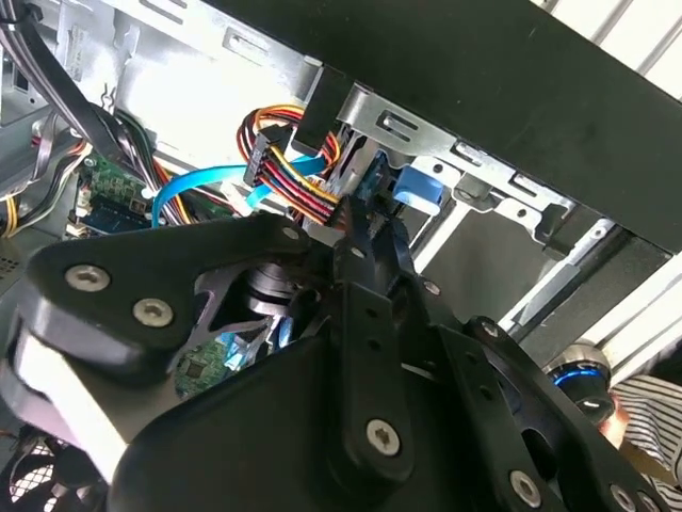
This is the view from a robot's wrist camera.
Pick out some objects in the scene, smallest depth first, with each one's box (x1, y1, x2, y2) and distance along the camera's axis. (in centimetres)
1. black cable bundle: [0, 0, 128, 166], 14.5 cm
2. multicolored power cable: [237, 105, 341, 224], 15.0 cm
3. green circuit board: [88, 156, 150, 214], 30.1 cm
4. black computer fan: [0, 428, 107, 512], 32.2 cm
5. green circuit board: [175, 340, 229, 398], 41.2 cm

